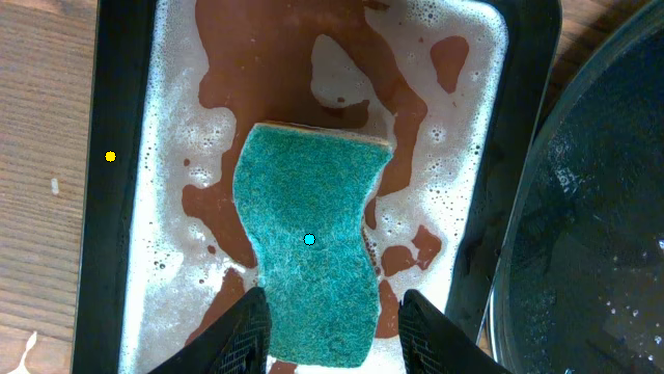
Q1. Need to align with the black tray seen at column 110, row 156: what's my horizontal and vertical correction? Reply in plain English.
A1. 111 millimetres to the left and 13 millimetres up in the tool frame.

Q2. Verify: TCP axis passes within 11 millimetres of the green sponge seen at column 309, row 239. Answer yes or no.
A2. no

